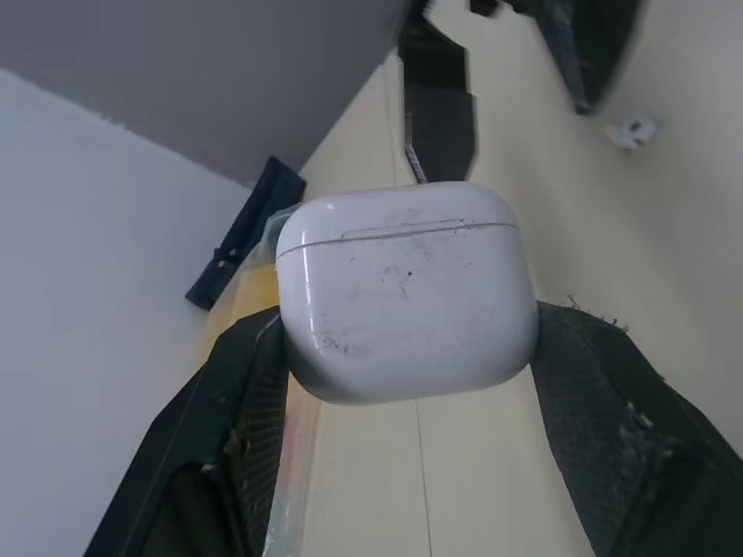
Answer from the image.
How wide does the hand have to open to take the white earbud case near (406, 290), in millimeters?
51 millimeters
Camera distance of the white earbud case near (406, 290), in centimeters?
8.7 centimeters
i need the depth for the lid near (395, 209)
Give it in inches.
3.7 inches
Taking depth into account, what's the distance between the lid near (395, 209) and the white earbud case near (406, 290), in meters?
0.018 meters
